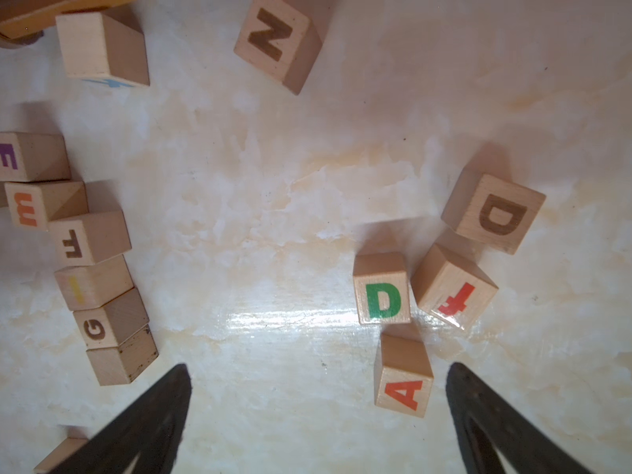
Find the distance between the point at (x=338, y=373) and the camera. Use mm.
200mm
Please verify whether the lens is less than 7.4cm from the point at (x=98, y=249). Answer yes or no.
no
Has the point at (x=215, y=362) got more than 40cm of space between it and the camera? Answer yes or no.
no
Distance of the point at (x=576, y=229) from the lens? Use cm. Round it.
15cm
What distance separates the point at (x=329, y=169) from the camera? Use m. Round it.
0.16m
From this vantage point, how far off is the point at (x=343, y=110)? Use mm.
155mm
